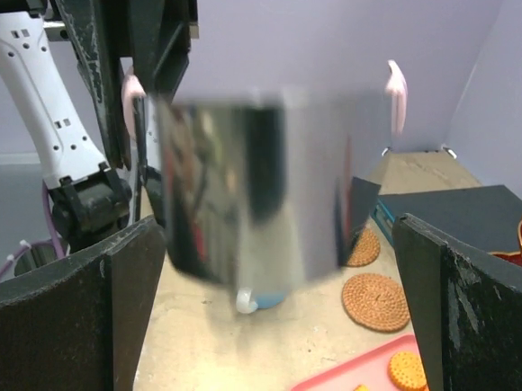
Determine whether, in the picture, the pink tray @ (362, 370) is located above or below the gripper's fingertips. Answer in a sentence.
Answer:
In the picture, the pink tray @ (362, 370) is below the gripper's fingertips.
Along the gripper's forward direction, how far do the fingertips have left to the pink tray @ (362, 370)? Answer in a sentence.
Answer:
The remaining forward travel before the fingers are even with the pink tray @ (362, 370) is 33 mm.
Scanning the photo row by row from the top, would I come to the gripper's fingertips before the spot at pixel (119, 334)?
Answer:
Yes.
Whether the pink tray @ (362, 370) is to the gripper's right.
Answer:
Yes.
